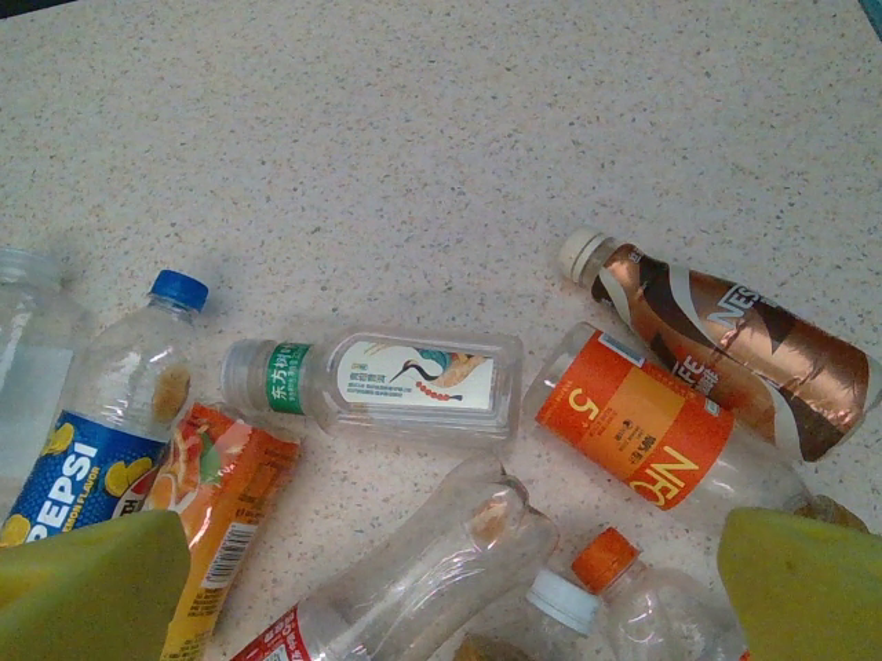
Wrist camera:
Input: If you covered the right half of this photo with your hand, would most of the orange-label bottle @ [648, 434] still be visible?
Output: no
Input: Suppose the orange-label bottle @ [648, 434] stays put and the crane-label bottle @ [393, 379] gets nudged away from it. Seen from the camera, does the crane-label bottle @ [393, 379] slide right or left?
Output: left
